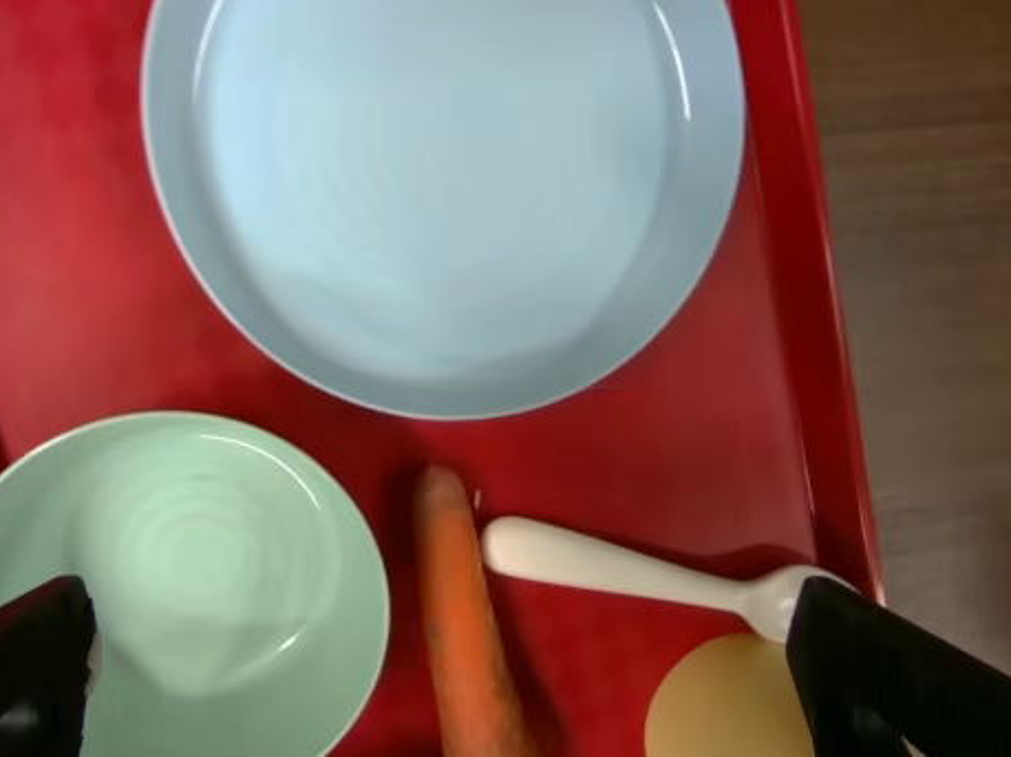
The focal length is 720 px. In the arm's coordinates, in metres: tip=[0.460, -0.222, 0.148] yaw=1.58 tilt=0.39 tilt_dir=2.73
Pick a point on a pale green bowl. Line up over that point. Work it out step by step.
Pale green bowl: pixel (166, 504)
Spot straight below the gripper: (372, 415)
Gap right in the picture ≈ -0.068 m
Gap up in the picture ≈ -0.028 m
Picture right, in the arm's axes = (cos(yaw), sin(yaw)) = (cos(1.58), sin(1.58)) = (-0.009, 1.000)
Picture up, in the arm's axes = (-sin(yaw), cos(yaw)) = (-1.000, -0.009)
Move = gap right · picture right + gap up · picture up = -0.068 · (-0.009, 1.000) + (-0.028) · (-1.000, -0.009) = (0.029, -0.068) m
New position = tip + move = (0.460, -0.222) + (0.029, -0.068) = (0.489, -0.290) m
Length of the move = √(0.029² + (-0.068)²) = 0.074 m
Lined up before the move (within 0.02 m)? 0.074 ≥ 0.02, so no
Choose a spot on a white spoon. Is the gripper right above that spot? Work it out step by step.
White spoon: pixel (533, 550)
Spot straight below the gripper: (372, 415)
Gap right in the picture ≈ 0.055 m
Gap up in the picture ≈ -0.048 m
Picture right, in the arm's axes = (cos(yaw), sin(yaw)) = (cos(1.58), sin(1.58)) = (-0.009, 1.000)
Picture up, in the arm's axes = (-sin(yaw), cos(yaw)) = (-1.000, -0.009)
Move = gap right · picture right + gap up · picture up = 0.055 · (-0.009, 1.000) + (-0.048) · (-1.000, -0.009) = (0.048, 0.055) m
New position = tip + move = (0.460, -0.222) + (0.048, 0.055) = (0.508, -0.167) m
Length of the move = √(0.048² + 0.055²) = 0.073 m
Lined up (within 0.02 m)? 0.073 ≥ 0.02, so no
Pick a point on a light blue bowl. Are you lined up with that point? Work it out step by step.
Light blue bowl: pixel (444, 129)
Spot straight below the gripper: (372, 415)
Gap right in the picture ≈ 0.023 m
Gap up in the picture ≈ 0.095 m
Picture right, in the arm's axes = (cos(yaw), sin(yaw)) = (cos(1.58), sin(1.58)) = (-0.009, 1.000)
Picture up, in the arm's axes = (-sin(yaw), cos(yaw)) = (-1.000, -0.009)
Move = gap right · picture right + gap up · picture up = 0.023 · (-0.009, 1.000) + 0.095 · (-1.000, -0.009) = (-0.095, 0.022) m
New position = tip + move = (0.460, -0.222) + (-0.095, 0.022) = (0.365, -0.200) m
Length of the move = √((-0.095)² + 0.022²) = 0.098 m
Lined up (within 0.02 m)? 0.098 ≥ 0.02, so no
